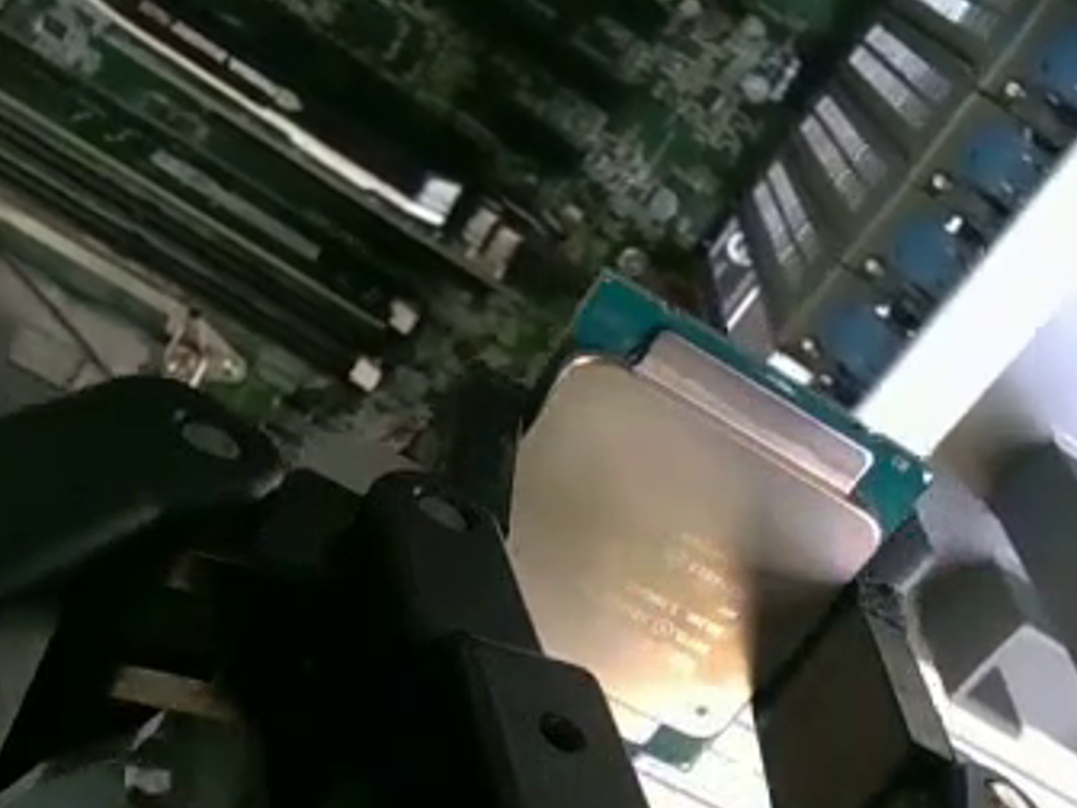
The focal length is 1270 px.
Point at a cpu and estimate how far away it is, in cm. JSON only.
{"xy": [690, 572], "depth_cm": 14.7}
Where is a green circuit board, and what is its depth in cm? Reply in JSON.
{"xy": [405, 8], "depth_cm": 32.8}
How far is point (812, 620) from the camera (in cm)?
15.0
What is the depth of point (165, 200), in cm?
35.2
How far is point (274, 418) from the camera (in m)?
0.383
